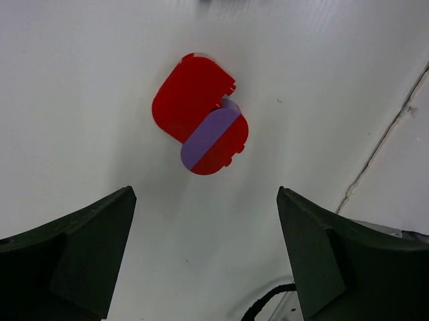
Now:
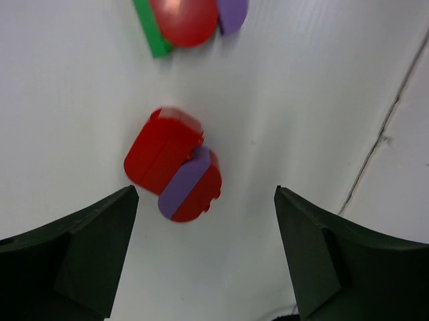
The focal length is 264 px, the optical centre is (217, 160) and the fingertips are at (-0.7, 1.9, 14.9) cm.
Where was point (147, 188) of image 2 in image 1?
[171, 135]
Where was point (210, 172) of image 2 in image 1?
[238, 122]
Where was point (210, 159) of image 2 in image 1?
[239, 110]
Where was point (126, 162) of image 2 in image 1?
[154, 103]
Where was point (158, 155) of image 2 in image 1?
[189, 98]
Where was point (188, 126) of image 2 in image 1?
[223, 69]
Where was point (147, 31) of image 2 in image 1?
out of view
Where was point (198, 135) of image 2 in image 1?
[231, 80]
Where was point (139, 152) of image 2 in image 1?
[170, 92]
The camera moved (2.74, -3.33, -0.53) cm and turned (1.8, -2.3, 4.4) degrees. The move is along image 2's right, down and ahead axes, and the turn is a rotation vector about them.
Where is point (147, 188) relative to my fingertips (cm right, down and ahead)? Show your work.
Match in image 1: (171, 135)
Lens distortion: small
With the camera's turn undone = (171, 135) rotated by (-1.8, 2.3, -4.4) degrees = (180, 147)
Parallax in y = 147 - 188 = -41 px
Pixels from centre = 147 - 160 = -13 px
Depth = (focal length · move down - pixels from centre · move ahead) / parallax = (264 · (-3.33) - (-13) · (-0.53)) / (-41) = (-879.12 - 6.89) / (-41) = -886.01 / (-41) = 21.6 cm
Right of the camera = (x - centre x) · depth / focal length = (147 - 217) · 21.6 / 264 = -5.7 cm
Down from the camera = (y - centre y) · depth / focal length = (188 - 160) · 21.6 / 264 = 2.3 cm
Offset = (right, down, depth) - fingertips = (-5.7, 2.3, 21.6) - (-0.7, 1.9, 14.9) = (-5.0, 0.4, 6.7) cm
Between the fingers? no
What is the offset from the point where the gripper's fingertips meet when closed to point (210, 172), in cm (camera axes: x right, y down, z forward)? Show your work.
Match in image 1: (238, 122)
Lens distortion: small
With the camera's turn undone = (238, 122) rotated by (-1.8, 2.3, -4.4) degrees = (246, 128)
Parallax in y = 128 - 172 = -44 px
Pixels from centre = 128 - 160 = -32 px
Depth = (focal length · move down - pixels from centre · move ahead) / parallax = (264 · (-3.33) - (-32) · (-0.53)) / (-44) = (-879.12 - 16.96) / (-44) = -896.08 / (-44) = 20.4 cm
Right of the camera = (x - centre x) · depth / focal length = (210 - 217) · 20.4 / 264 = -0.5 cm
Down from the camera = (y - centre y) · depth / focal length = (172 - 160) · 20.4 / 264 = 0.9 cm
Offset = (right, down, depth) - fingertips = (-0.5, 0.9, 20.4) - (-0.7, 1.9, 14.9) = (0.2, -1.0, 5.5) cm
Between the fingers? no
